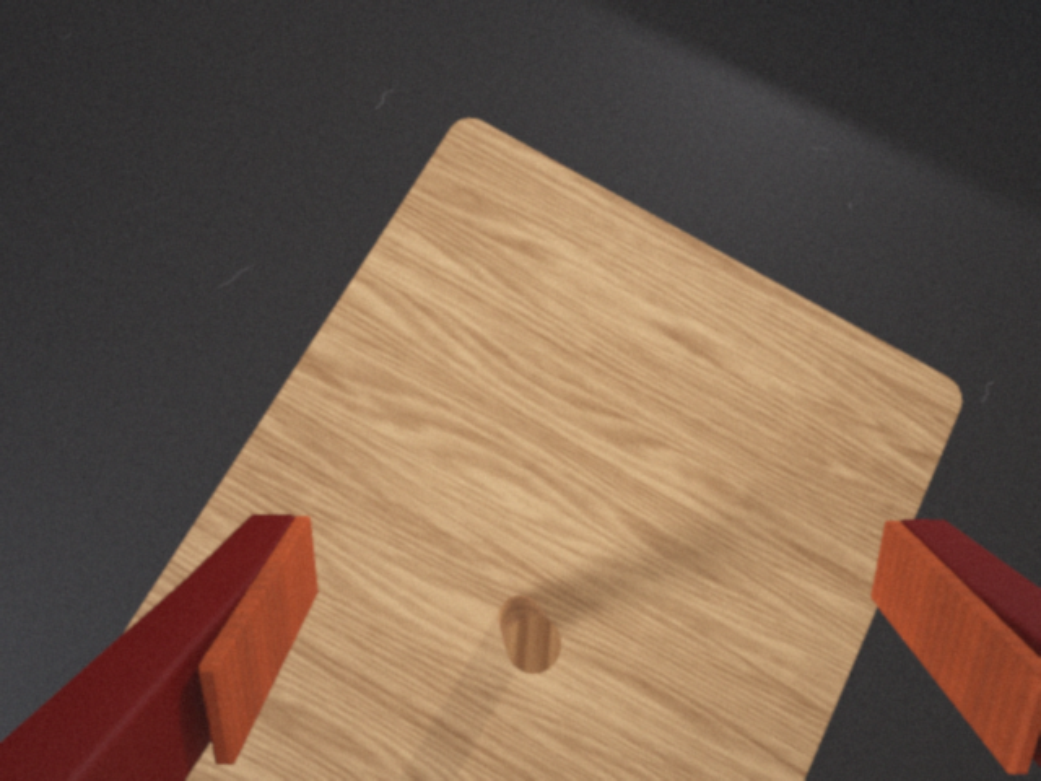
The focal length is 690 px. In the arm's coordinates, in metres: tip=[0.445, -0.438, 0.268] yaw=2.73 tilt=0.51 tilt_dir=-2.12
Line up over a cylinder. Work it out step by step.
Cylinder: pixel (529, 635)
Going straight down, the gripper lands at: (511, 531)
Offset right in the picture ≈ 0.003 m
Offset up in the picture ≈ -0.035 m
Picture right, in the arm's axes = (cos(yaw), sin(yaw)) = (cos(2.73), sin(2.73)) = (-0.916, 0.400)
Picture up, in the arm's axes = (-sin(yaw), cos(yaw)) = (-0.400, -0.916)
Move = offset right × picture right + offset up × picture up = 0.003 × (-0.916, 0.400) + (-0.035) × (-0.400, -0.916) = (0.011, 0.033) m
New position = tip + move = (0.445, -0.438) + (0.011, 0.033) = (0.456, -0.405) m
Distance to move = √(0.011² + 0.033²) = 0.035 m
Lined up to begin with (within 0.02 m)? 0.035 ≥ 0.02, so no
